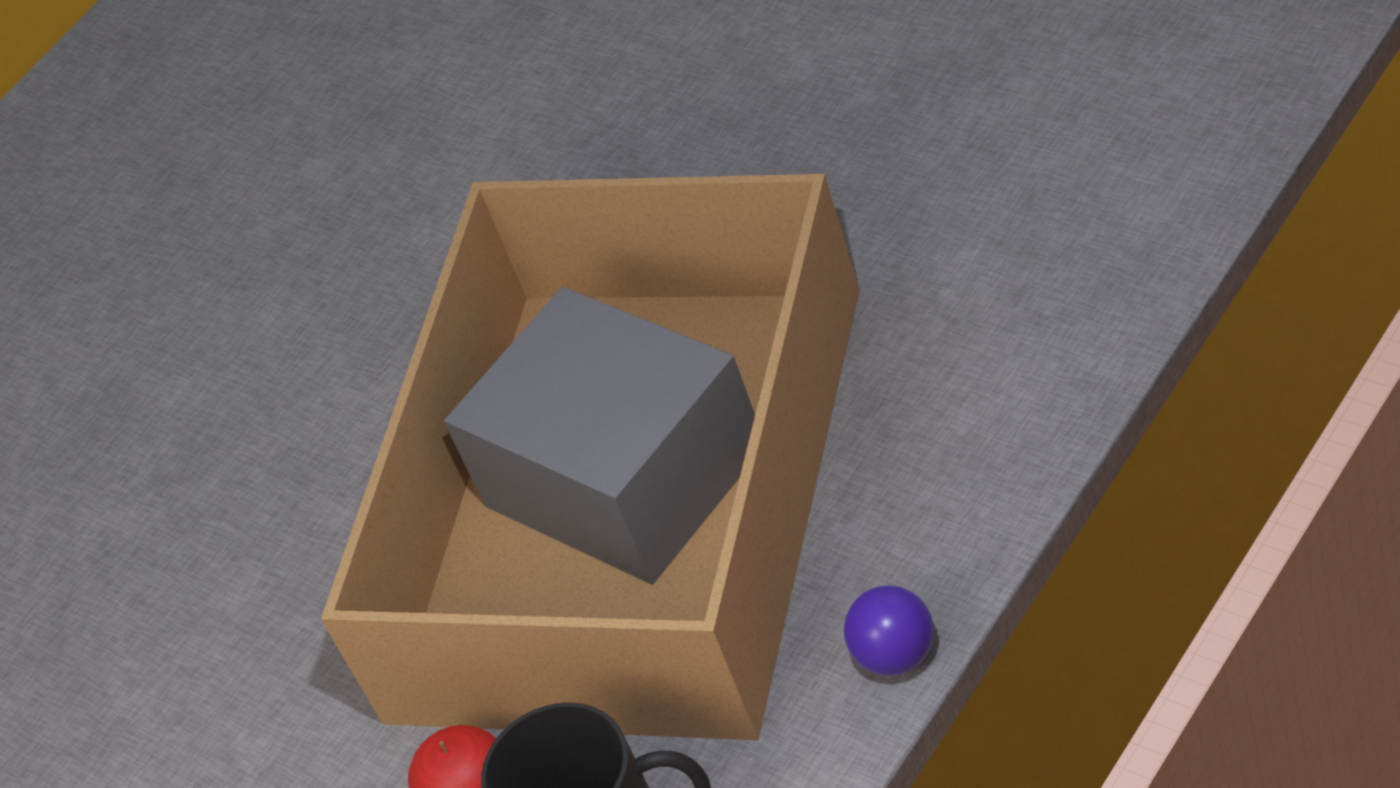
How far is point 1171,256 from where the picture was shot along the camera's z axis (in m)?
1.96

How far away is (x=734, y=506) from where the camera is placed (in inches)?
68.89

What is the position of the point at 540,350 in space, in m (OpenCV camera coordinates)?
(-0.108, -0.029, 1.908)

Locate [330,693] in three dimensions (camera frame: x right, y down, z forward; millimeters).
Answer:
(-248, 201, 1889)

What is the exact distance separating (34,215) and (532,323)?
22.33 inches

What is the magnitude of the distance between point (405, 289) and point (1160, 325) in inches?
22.64

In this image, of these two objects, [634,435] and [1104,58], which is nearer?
[634,435]

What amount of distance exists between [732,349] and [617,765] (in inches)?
15.06

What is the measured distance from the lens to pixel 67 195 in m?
2.29

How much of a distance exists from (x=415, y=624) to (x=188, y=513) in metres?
0.34

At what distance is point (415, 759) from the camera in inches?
69.50

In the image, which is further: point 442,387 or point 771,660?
point 442,387

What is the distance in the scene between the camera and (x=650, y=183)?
1.96 metres

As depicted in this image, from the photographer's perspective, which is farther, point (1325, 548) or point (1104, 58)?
point (1104, 58)

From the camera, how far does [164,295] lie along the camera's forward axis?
218.7cm

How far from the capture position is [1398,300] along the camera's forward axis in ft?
9.79

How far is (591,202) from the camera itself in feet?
6.51
